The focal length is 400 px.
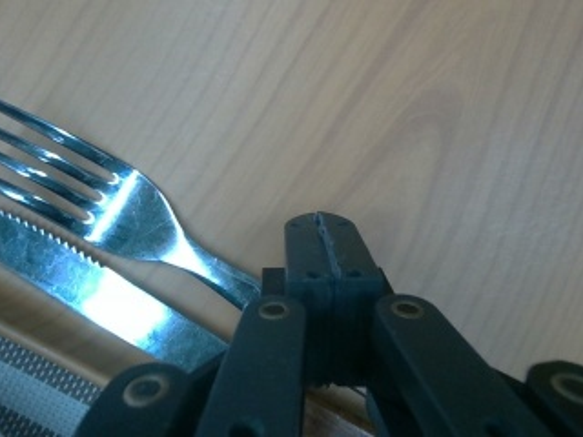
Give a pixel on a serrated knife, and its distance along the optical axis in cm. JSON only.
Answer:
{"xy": [53, 261], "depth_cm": 11.0}

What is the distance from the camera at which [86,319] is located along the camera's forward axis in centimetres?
11.1

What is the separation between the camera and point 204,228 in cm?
11.4

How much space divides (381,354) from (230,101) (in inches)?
3.22

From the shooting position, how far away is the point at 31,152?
0.362ft

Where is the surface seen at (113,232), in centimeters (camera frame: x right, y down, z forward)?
(-5.1, 0.4, 11.2)

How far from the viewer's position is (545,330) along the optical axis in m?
0.12

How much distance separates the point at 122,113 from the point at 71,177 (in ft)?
0.08

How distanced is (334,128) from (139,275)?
0.233 feet

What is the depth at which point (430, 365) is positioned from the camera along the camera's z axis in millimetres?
58

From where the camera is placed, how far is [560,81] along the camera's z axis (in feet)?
0.40

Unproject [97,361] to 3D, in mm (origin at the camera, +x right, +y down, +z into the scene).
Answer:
(-53, 39, 106)

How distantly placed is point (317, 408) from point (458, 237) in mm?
64

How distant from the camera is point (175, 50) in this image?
11.6 cm

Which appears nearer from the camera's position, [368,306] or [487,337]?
[368,306]

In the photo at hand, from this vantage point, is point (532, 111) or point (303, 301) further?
point (532, 111)

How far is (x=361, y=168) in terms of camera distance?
0.384 ft

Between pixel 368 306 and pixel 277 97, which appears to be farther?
pixel 277 97

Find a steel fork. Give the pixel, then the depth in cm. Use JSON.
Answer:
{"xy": [117, 195], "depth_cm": 11.2}
